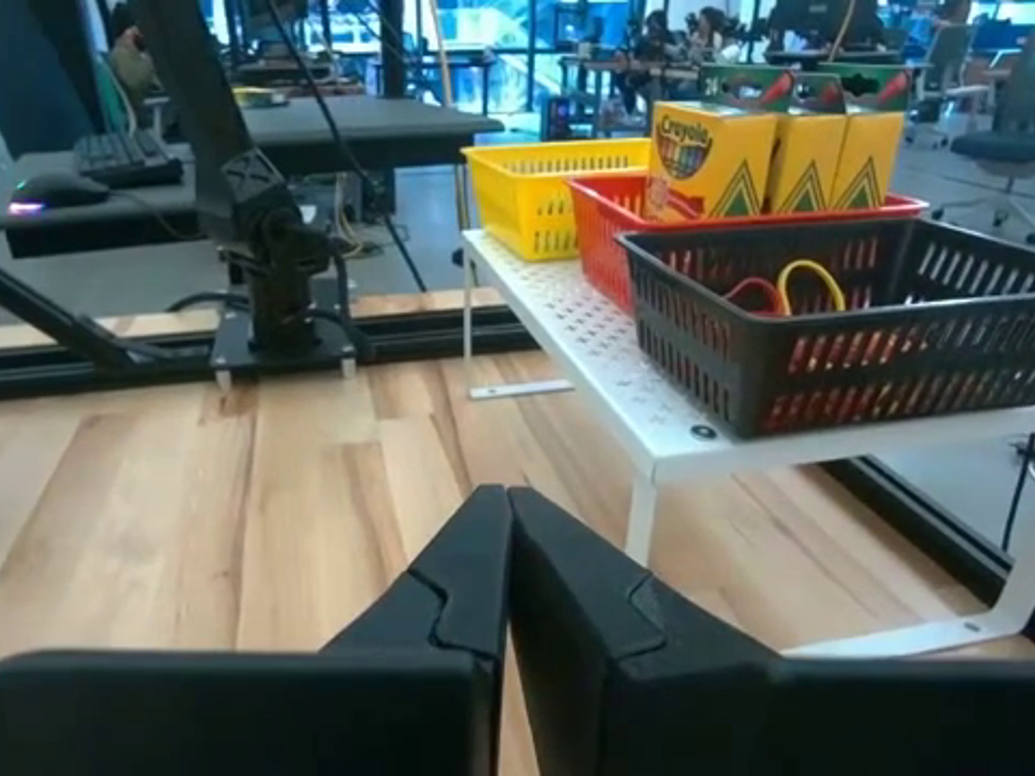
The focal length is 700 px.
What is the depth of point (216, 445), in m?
0.518
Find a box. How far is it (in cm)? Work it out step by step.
Pixel: (874, 82)
Endpoints: (865, 65), (865, 208)
Size in the image = 208 - 65 = 143 px
Real size ≈ 6.7 cm
Distance = focal length * real size / size in the image = 700 * 6.7 / 143 = 32.8 cm
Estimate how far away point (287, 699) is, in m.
0.034
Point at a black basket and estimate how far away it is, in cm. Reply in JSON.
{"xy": [975, 320], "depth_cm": 22.8}
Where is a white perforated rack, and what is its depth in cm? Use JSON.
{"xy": [678, 445], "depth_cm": 25.3}
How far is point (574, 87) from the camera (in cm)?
389.3
